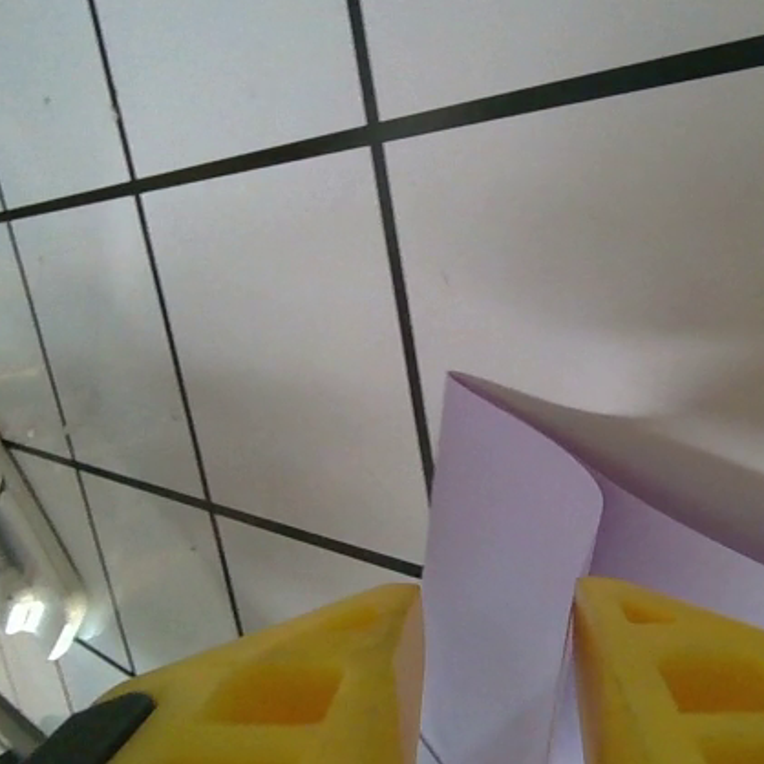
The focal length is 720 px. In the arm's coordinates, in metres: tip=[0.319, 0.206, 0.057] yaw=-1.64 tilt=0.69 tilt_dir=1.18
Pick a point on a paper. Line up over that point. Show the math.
Paper: at (551, 494)
Spot straight below the gripper: (648, 495)
Offset right in the picture ≈ -0.020 m
Offset up in the picture ≈ -0.004 m
Picture right, in the arm's axes = (cos(yaw), sin(yaw)) = (cos(-1.64), sin(-1.64)) = (-0.069, -0.998)
Picture up, in the arm's axes = (-sin(yaw), cos(yaw)) = (0.998, -0.069)
Move = offset right × picture right + offset up × picture up = -0.020 × (-0.069, -0.998) + (-0.004) × (0.998, -0.069) = (-0.003, 0.020) m
Goal = tip + move = (0.319, 0.206) + (-0.003, 0.020) = (0.316, 0.226) m
Length of the move = √((-0.003)² + 0.020²) = 0.02022 m
Lined up to begin with (within 0.02 m)? 0.02022 ≥ 0.02, so no
